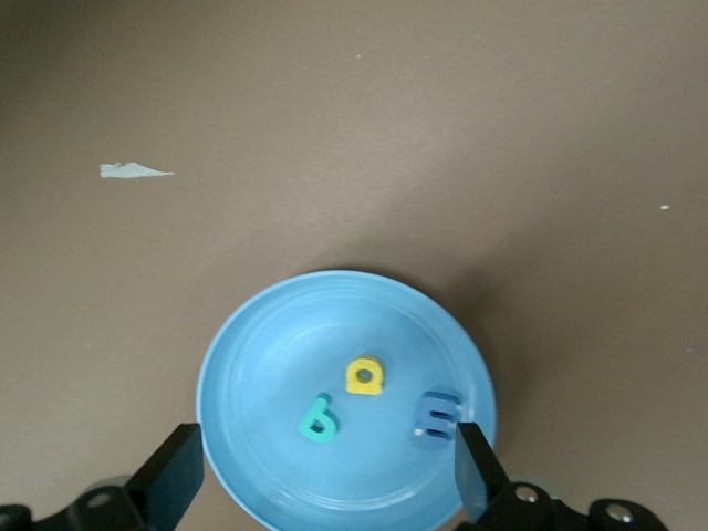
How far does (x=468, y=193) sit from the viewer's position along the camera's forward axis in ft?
0.911

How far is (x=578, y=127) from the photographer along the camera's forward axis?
10.47 inches

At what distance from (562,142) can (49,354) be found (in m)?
0.396

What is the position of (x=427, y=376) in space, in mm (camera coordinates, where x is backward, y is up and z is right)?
(-288, -71, 47)

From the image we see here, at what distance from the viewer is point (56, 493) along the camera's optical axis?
341 millimetres

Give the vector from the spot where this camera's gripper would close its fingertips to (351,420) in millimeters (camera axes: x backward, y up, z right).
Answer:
(-134, -43, 6)

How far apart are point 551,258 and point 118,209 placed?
299 millimetres

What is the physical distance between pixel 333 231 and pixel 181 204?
10.8 centimetres

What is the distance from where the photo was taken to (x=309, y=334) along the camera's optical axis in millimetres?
293

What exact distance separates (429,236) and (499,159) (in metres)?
0.065

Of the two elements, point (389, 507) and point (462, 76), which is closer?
point (462, 76)

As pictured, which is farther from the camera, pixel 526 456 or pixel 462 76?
pixel 526 456

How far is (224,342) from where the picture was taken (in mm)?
286

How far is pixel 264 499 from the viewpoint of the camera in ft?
0.992

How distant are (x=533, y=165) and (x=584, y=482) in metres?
0.221

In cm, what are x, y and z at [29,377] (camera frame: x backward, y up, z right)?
(-32.9, -8.3, -25.4)

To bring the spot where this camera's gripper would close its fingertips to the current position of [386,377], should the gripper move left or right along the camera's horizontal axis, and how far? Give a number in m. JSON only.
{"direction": "right", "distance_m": 0.030}

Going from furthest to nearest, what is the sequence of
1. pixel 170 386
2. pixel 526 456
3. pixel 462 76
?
pixel 170 386
pixel 526 456
pixel 462 76

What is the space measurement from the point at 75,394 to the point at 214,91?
25.0 cm

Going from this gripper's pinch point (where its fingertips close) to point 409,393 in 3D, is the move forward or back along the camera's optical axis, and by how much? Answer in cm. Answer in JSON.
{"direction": "forward", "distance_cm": 12.7}

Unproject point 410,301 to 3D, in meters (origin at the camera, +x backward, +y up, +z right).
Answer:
(-0.271, -0.020, 0.034)

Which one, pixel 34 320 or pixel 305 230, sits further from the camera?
pixel 34 320

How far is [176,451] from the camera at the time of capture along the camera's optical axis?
128 millimetres

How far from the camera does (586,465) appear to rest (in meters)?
0.294

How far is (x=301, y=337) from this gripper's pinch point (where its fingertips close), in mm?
134

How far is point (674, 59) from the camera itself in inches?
10.06

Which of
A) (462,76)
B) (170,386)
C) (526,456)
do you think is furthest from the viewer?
(170,386)
